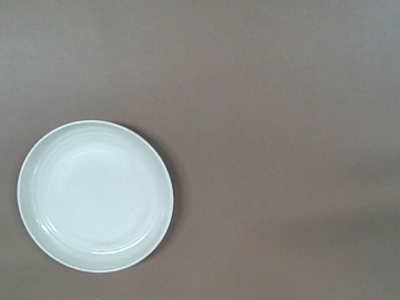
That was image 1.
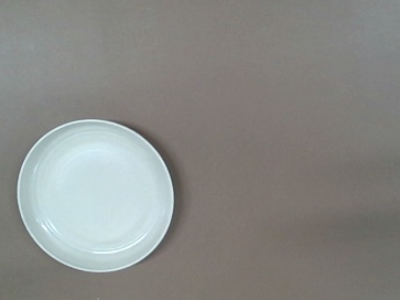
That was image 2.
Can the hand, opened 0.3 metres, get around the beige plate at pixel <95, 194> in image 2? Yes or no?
yes
